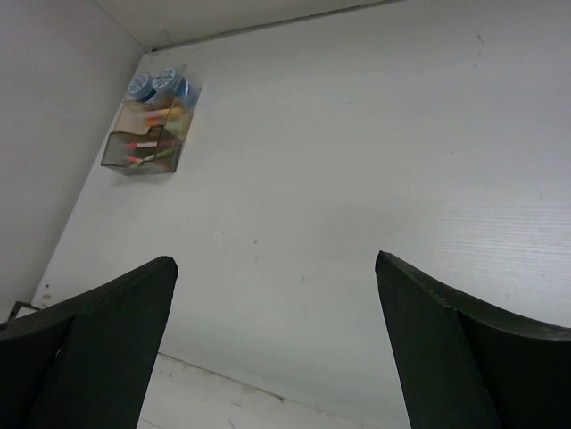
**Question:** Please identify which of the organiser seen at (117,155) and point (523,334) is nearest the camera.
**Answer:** point (523,334)

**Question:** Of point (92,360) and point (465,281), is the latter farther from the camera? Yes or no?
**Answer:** yes

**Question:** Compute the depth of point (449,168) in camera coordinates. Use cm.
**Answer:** 49 cm

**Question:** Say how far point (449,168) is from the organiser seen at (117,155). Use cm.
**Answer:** 67 cm

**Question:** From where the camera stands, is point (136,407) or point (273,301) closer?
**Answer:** point (136,407)

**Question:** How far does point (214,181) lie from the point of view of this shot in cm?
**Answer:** 67 cm

